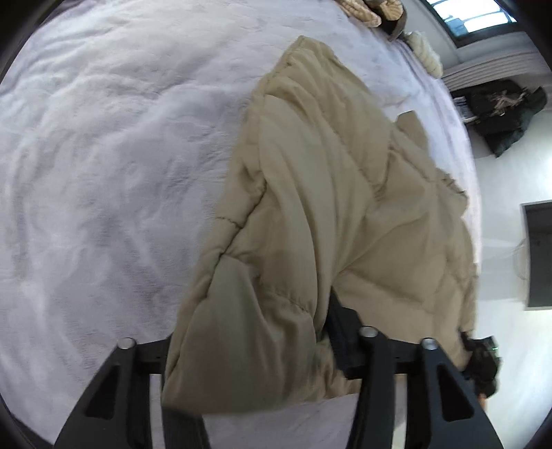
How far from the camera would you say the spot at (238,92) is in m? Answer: Approx. 0.161 metres
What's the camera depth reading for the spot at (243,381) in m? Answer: Approx. 0.064 metres
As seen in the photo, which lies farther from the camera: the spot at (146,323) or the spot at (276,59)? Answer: The spot at (276,59)
